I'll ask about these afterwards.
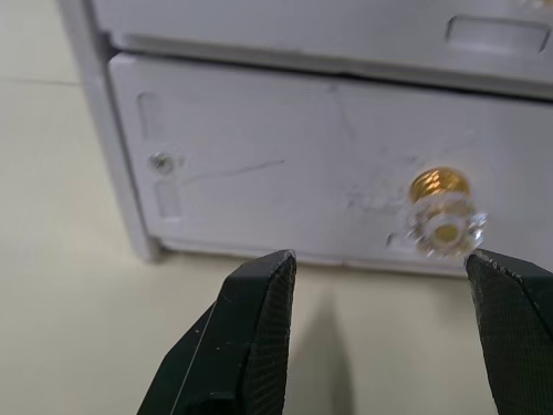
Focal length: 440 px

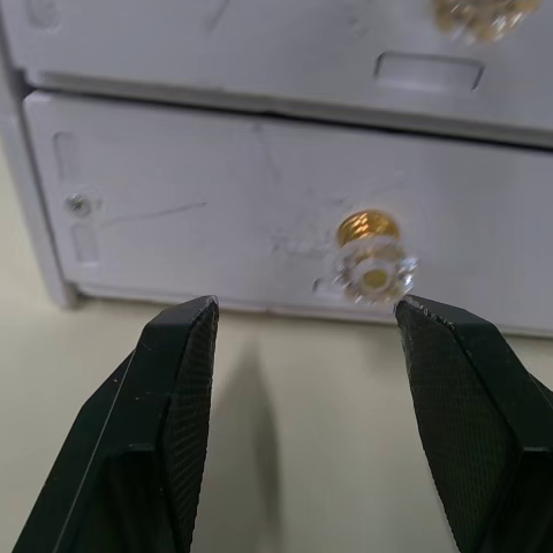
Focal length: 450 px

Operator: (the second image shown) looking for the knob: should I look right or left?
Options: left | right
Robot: right
